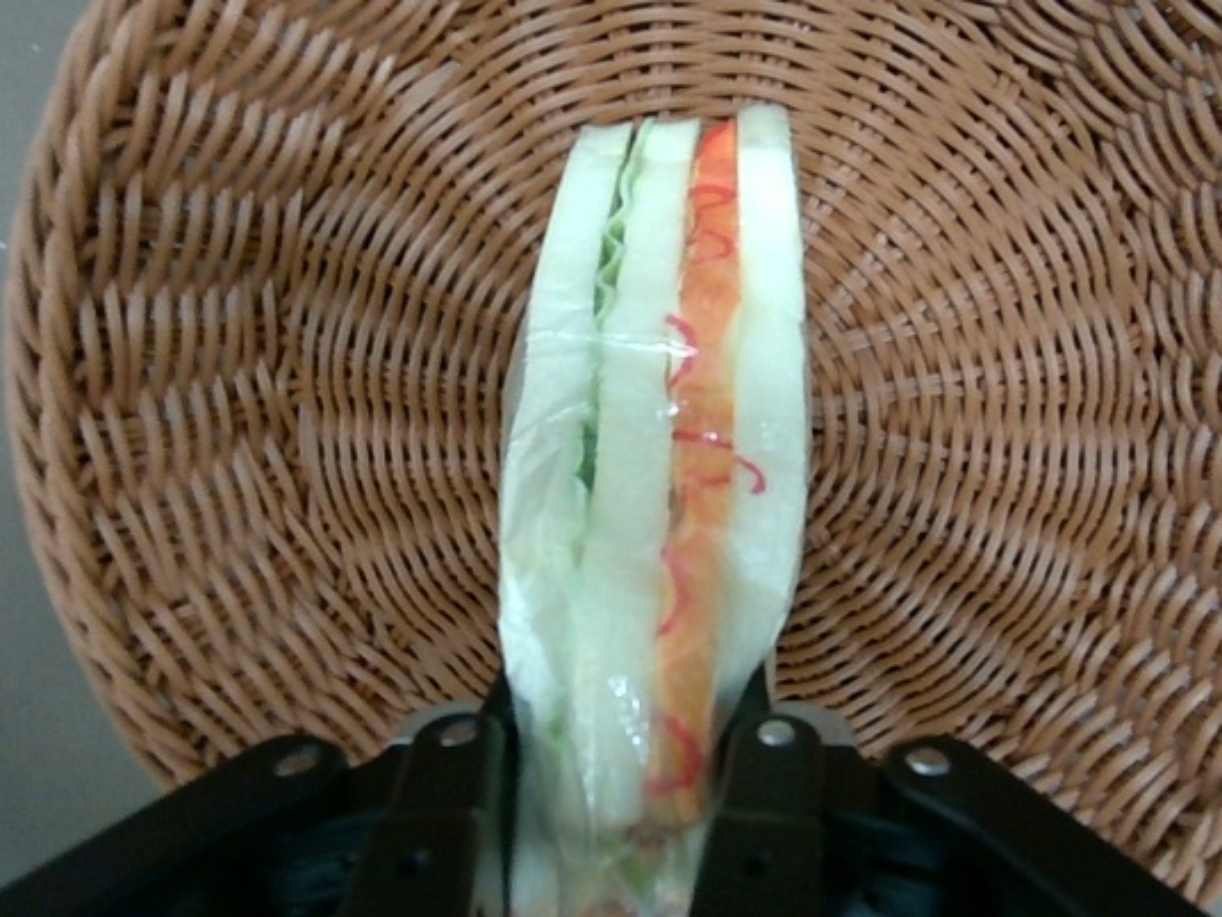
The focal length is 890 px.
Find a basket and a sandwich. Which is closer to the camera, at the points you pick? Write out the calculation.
Basket: pixel (1113, 394), depth ≈ 20.9 cm
Sandwich: pixel (656, 508), depth ≈ 13.3 cm
Depths: 13.3 < 20.9
Answer: sandwich
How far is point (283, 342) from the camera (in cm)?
22.2
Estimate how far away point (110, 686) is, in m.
0.196
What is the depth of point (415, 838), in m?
0.090
